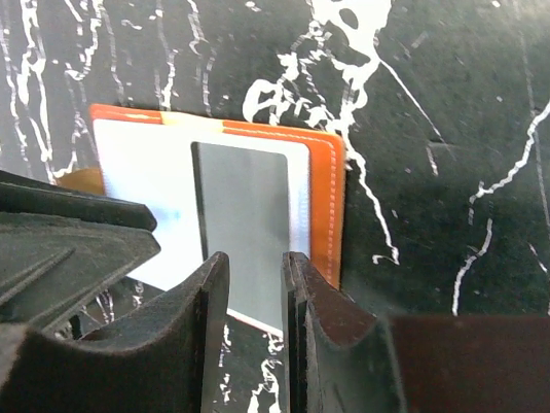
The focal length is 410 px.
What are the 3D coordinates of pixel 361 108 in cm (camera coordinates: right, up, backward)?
(3.0, 3.4, -14.3)

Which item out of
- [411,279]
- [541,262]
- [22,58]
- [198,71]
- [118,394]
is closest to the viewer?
[118,394]

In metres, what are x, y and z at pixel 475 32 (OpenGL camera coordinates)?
(0.057, 0.050, -0.115)

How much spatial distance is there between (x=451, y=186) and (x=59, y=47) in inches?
9.36

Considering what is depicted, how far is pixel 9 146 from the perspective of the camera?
0.335 metres

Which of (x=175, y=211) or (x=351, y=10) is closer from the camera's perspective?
(x=351, y=10)

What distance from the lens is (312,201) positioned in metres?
0.162

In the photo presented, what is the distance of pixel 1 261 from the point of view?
153 mm

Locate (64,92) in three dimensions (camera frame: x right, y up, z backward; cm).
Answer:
(-13.4, 7.2, -25.6)

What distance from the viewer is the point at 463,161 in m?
0.128

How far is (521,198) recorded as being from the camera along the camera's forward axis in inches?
4.76

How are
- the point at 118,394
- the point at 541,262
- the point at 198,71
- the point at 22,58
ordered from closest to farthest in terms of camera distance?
1. the point at 118,394
2. the point at 541,262
3. the point at 198,71
4. the point at 22,58

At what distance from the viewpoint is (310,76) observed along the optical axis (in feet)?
0.494

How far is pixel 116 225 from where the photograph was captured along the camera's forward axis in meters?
0.192

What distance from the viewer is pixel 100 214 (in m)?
0.188

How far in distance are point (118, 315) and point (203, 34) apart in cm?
22.8

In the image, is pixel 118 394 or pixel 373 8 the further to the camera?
pixel 373 8

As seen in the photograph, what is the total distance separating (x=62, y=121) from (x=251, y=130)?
166 mm

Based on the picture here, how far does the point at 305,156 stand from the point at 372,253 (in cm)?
4.6

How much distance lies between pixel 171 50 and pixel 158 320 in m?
0.146

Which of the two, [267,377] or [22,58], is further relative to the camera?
[22,58]

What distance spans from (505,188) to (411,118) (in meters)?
0.036

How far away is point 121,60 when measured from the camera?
0.699ft
